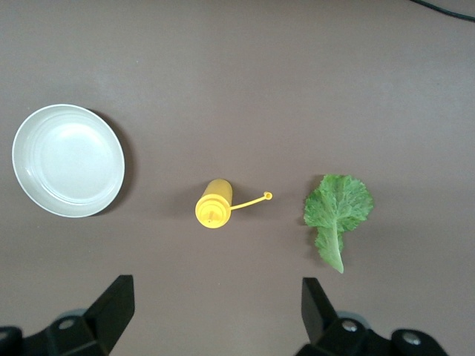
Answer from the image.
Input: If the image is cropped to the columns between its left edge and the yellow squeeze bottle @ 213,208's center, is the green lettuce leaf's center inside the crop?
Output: no
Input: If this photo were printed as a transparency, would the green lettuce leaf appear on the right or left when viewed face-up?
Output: right
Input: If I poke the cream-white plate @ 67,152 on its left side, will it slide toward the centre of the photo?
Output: yes
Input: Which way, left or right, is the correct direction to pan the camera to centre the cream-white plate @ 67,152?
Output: left
